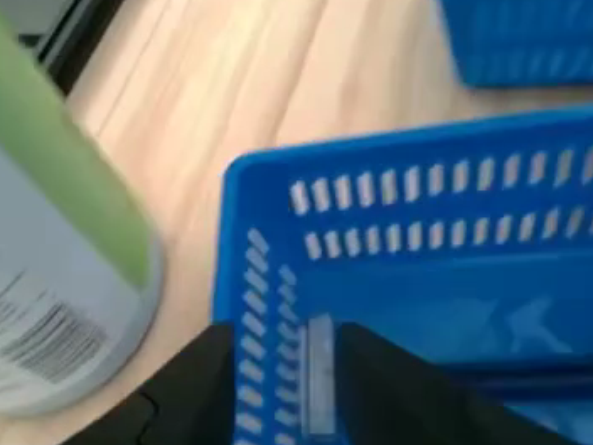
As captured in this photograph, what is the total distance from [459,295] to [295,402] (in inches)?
2.58

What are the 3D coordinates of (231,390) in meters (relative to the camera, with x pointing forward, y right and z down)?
(0.093, -0.011, 0.029)

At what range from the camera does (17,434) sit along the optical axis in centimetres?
19.4

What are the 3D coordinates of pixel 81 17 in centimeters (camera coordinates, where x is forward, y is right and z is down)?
(31.1, -12.5, -11.9)

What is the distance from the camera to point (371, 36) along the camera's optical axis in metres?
0.272

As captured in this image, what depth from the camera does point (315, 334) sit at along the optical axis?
0.184m

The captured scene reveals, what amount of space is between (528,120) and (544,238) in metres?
0.050

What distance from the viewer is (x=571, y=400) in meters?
0.165

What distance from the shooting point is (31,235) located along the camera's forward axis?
0.143 metres

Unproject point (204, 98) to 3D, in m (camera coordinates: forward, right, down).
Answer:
(0.274, -0.047, -0.062)

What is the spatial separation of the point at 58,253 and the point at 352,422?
10.3 centimetres

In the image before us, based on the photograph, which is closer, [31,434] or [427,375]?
[427,375]

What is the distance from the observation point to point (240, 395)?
0.454 feet

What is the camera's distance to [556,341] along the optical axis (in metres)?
0.175

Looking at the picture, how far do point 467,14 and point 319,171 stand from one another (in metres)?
0.084

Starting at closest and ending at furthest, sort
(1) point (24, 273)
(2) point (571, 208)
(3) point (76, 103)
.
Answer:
(1) point (24, 273)
(2) point (571, 208)
(3) point (76, 103)

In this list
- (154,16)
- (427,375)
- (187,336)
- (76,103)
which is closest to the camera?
(427,375)

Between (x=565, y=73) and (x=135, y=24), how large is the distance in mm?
230

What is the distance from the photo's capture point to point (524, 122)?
0.154 m

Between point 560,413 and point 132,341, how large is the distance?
14.1cm

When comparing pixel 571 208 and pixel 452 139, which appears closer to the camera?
pixel 452 139

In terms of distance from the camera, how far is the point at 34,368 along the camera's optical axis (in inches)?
6.54
